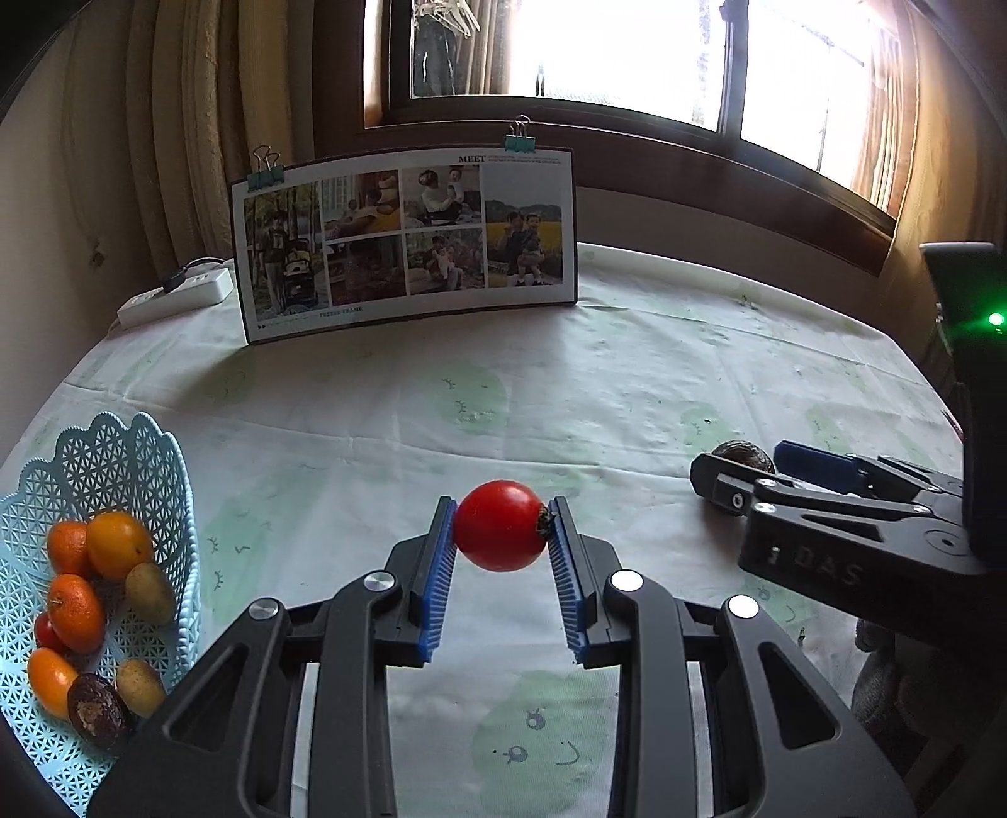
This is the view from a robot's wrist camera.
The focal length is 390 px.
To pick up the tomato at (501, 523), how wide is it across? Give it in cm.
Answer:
2.7
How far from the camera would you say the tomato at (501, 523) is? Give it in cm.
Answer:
10.7
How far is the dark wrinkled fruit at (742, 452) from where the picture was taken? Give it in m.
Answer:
0.173
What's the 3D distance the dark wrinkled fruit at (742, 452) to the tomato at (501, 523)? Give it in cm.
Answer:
14.4
